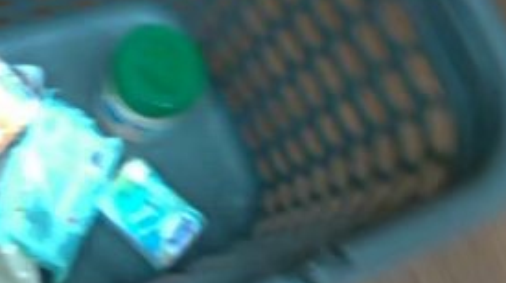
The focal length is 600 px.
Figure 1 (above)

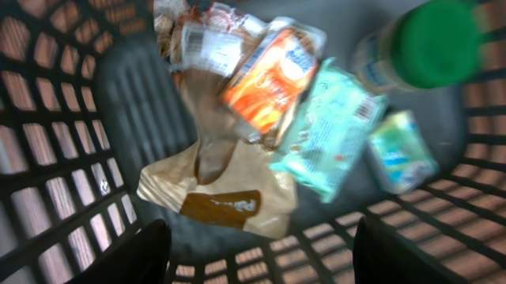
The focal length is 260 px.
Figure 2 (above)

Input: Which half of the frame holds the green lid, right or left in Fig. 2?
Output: Right.
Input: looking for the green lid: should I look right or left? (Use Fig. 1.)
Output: Left.
